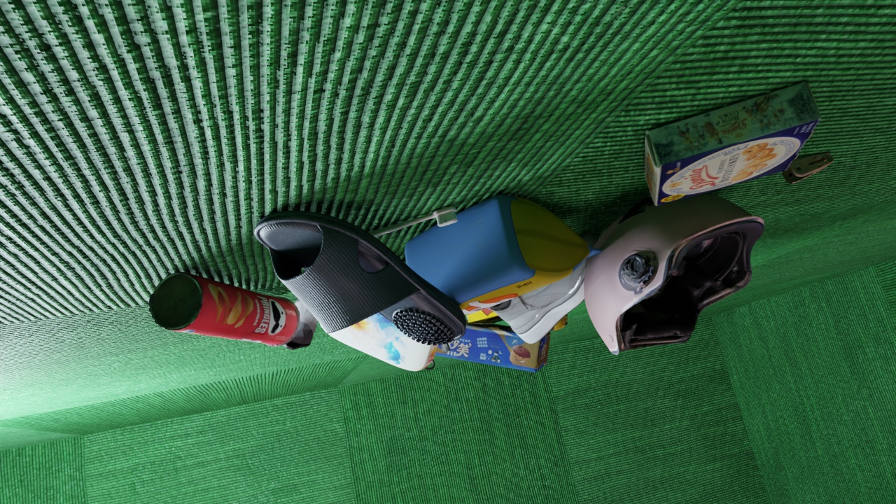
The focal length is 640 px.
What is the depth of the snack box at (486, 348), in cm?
126.3
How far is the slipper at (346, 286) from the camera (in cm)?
66.1
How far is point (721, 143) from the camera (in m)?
0.62
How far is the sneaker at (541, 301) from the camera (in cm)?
102.8
